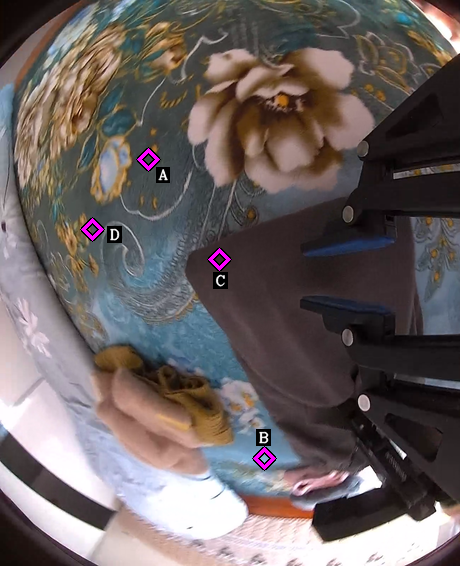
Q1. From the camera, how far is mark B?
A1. 405 mm

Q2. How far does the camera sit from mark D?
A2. 232 mm

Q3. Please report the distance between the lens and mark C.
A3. 186 mm

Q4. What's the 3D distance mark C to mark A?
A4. 128 mm

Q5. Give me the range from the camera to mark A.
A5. 178 mm

